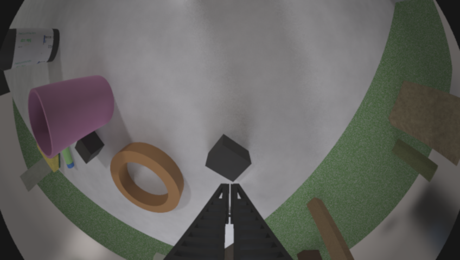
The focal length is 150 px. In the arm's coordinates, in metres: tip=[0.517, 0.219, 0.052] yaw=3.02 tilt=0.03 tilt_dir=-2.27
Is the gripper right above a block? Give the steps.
Block: at (228, 158)
Where the gripper would land: (229, 157)
Error right in the image ≈ -0.001 m
Error up in the image ≈ -0.002 m
Image right, in the arm's axes = (cos(yaw), sin(yaw)) = (cos(3.02), sin(3.02)) = (-0.993, 0.121)
Image up, in the arm's axes = (-sin(yaw), cos(yaw)) = (-0.121, -0.993)
Move = error right × image right + error up × image up = -0.001 × (-0.993, 0.121) + (-0.002) × (-0.121, -0.993) = (0.001, 0.002) m
New position = tip + move = (0.517, 0.219) + (0.001, 0.002) = (0.518, 0.221) m
Distance to move = √(0.001² + 0.002²) = 0.002 m
Lined up (within 0.02 m)? 0.002 < 0.02, so yes
